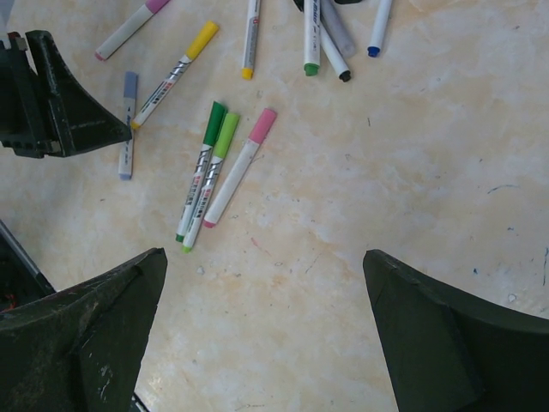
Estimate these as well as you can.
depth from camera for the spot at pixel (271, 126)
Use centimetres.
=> roughly 30.2 cm
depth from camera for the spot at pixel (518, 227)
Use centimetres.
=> roughly 21.8 cm
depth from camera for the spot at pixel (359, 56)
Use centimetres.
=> roughly 26.9 cm
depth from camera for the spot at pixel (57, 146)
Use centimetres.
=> roughly 28.1 cm
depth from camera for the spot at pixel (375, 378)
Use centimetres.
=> roughly 25.4 cm
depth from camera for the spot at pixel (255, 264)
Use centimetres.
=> roughly 30.4 cm
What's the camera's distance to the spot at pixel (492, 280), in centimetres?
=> roughly 22.3 cm
